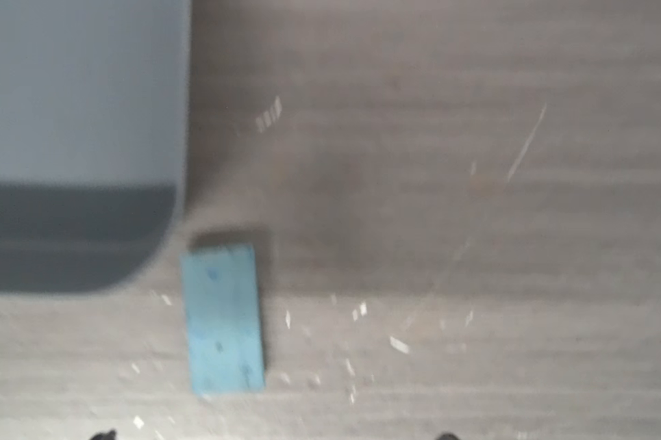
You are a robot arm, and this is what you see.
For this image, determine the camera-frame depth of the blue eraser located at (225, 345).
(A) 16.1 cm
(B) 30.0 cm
(A) 16.1 cm

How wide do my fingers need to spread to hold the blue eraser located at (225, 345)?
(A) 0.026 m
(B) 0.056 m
(A) 0.026 m

